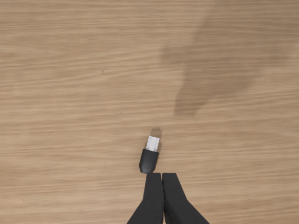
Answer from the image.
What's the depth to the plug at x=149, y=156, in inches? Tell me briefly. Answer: About 6.9 in.
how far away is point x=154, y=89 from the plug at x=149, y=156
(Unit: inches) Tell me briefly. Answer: Straight line: 3.0 in.
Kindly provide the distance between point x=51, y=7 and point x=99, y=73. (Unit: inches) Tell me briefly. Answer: ~4.3 in
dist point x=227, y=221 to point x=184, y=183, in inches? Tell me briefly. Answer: The distance is about 2.3 in.
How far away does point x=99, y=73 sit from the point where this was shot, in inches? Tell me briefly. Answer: About 8.0 in.
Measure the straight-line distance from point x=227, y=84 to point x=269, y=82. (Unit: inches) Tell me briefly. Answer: I get 2.0 in.
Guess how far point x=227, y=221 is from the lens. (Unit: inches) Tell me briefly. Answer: Close to 7.1 in.
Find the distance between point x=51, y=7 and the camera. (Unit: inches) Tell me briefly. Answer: About 8.5 in from the camera.
